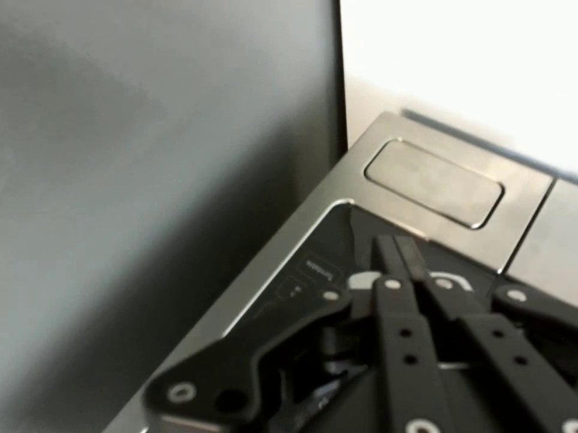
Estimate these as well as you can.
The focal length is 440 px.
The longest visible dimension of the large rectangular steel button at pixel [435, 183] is 6.3 centimeters.
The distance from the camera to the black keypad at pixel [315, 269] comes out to 20.1 centimeters.
